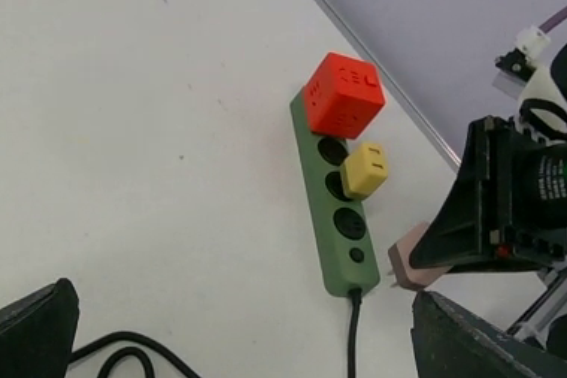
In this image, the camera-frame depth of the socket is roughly 0.559 m.
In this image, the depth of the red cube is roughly 0.570 m.
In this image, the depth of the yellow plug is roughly 0.554 m.
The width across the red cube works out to 0.086 m.
